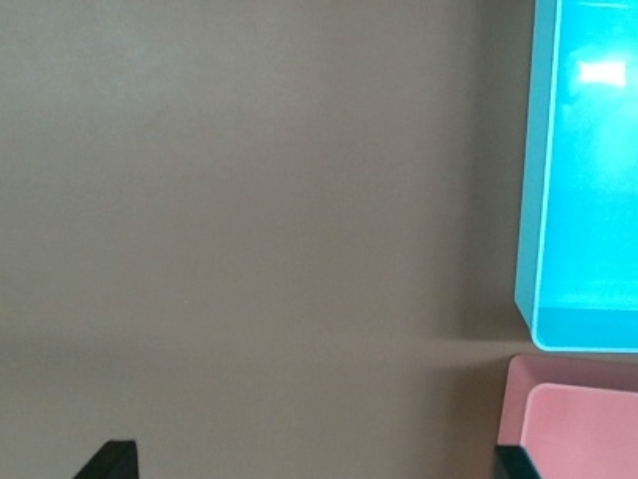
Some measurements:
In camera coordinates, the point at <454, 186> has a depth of 55.7 cm.
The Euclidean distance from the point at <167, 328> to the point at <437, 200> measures 28.8 cm.
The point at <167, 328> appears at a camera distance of 59.8 cm.
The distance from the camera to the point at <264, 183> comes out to 57.0 cm.
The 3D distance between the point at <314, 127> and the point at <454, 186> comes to 14.1 cm.
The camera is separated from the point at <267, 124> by 56.2 cm.
